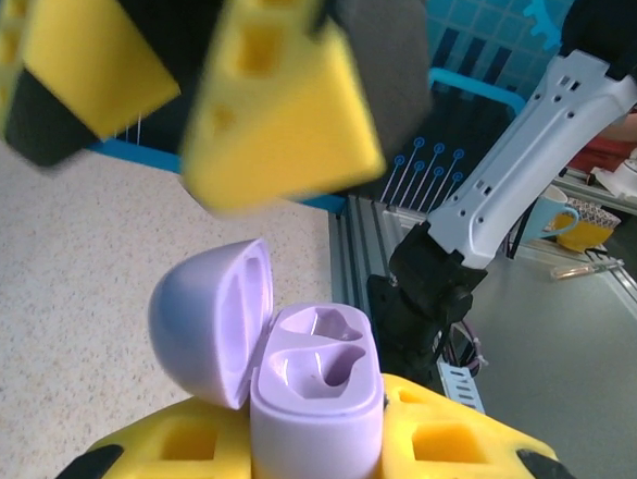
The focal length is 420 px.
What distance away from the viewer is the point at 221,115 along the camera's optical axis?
0.255 ft

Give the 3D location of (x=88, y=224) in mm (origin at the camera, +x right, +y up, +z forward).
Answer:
(-280, 18, 508)

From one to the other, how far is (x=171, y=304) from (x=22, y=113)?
8.1 centimetres

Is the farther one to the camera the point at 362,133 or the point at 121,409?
the point at 121,409

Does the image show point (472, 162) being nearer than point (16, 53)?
No

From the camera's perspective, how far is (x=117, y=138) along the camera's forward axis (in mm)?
689

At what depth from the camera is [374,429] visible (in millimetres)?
59

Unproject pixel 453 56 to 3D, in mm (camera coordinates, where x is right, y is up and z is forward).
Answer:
(198, 268, 623)

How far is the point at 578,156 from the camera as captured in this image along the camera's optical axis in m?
1.273

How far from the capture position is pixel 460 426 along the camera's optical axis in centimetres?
6.8

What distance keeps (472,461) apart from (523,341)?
59.3 cm

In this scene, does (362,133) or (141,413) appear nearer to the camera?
(362,133)

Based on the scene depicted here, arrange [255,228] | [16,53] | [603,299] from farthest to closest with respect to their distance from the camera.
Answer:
[603,299], [255,228], [16,53]

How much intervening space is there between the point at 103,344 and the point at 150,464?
0.383 meters

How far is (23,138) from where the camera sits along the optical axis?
10.8 cm

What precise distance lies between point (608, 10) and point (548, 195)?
0.462m

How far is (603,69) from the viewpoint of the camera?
1.086ft

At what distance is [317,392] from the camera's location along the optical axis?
68 mm

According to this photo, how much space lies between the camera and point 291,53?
0.239ft

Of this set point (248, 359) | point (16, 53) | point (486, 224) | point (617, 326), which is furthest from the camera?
point (617, 326)

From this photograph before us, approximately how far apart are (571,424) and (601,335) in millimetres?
222

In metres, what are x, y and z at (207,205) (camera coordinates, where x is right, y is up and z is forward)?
(-0.023, 0.007, 0.086)
